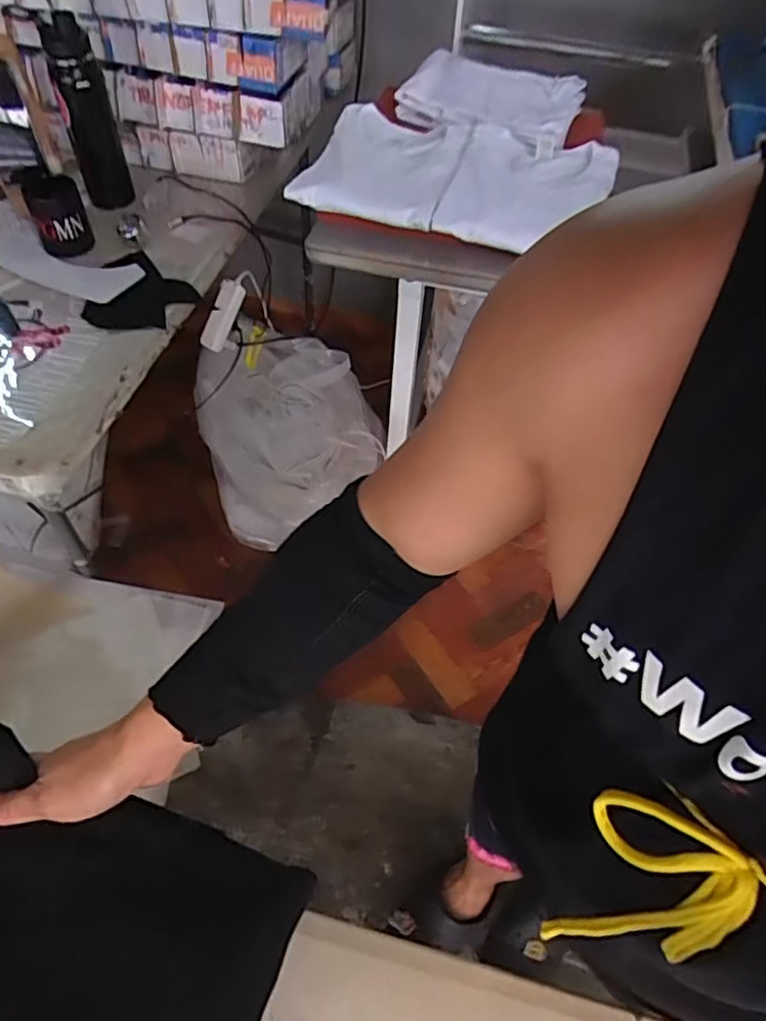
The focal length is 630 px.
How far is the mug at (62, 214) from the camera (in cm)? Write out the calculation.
Edge pixels: (34, 169), (69, 258)
Real span ≈ 15.1 cm
Span in pixels = sqrt((69 - 34)^2 + (258 - 169)^2) = 96 px
Distance = focal length * real span / span in pixels = 630 * 15.1 / 96 = 99.1 cm
